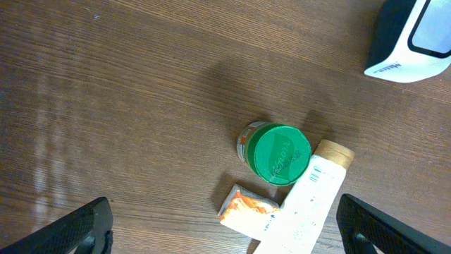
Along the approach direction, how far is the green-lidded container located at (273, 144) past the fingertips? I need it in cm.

around 13.8 cm

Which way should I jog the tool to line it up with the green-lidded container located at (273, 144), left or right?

right

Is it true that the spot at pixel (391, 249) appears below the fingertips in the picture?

yes

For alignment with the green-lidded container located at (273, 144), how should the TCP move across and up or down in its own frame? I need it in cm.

5.0 cm right, 5.1 cm down

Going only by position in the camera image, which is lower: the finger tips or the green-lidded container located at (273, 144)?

the finger tips

